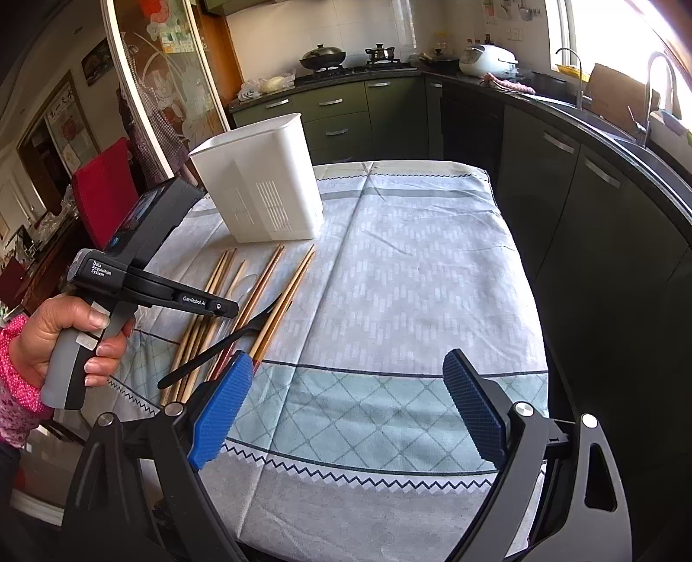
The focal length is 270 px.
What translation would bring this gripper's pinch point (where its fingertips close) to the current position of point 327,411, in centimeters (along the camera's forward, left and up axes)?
(7.3, 1.5, -6.8)

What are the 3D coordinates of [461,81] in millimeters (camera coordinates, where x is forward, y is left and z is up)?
(888, -555, 959)

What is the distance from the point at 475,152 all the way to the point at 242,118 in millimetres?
1415

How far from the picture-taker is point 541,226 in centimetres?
72.5

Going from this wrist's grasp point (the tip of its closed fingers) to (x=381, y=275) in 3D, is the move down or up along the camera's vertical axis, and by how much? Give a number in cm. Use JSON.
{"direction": "up", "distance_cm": 4.7}

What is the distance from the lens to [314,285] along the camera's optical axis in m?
0.296

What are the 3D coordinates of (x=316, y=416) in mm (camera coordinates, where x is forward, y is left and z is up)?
(201, 23, -108)

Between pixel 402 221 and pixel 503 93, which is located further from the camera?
pixel 503 93

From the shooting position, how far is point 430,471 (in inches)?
6.12

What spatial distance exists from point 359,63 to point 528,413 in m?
2.265

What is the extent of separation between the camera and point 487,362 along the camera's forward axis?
0.664 ft

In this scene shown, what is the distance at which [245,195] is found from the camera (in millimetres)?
304

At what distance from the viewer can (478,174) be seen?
1.316ft

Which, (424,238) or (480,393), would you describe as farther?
(424,238)

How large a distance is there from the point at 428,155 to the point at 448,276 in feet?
5.989

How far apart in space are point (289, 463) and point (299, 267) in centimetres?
21.1

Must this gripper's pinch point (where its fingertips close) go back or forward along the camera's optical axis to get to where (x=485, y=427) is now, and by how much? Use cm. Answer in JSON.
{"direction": "back", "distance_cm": 5.9}

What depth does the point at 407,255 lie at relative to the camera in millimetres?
301

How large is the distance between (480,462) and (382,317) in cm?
16.2

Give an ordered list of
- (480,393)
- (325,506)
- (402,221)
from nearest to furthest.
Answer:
(480,393) → (325,506) → (402,221)

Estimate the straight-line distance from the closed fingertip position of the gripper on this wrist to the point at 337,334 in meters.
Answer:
0.121

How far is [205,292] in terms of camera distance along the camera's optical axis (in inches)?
7.91

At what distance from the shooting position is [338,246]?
0.332 m

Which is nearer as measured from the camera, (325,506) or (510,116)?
(325,506)

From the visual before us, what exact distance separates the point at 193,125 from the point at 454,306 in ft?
4.576

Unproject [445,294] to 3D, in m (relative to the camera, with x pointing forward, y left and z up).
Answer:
(0.257, -0.103, -0.009)

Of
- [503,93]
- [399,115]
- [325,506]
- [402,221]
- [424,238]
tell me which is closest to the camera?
[325,506]
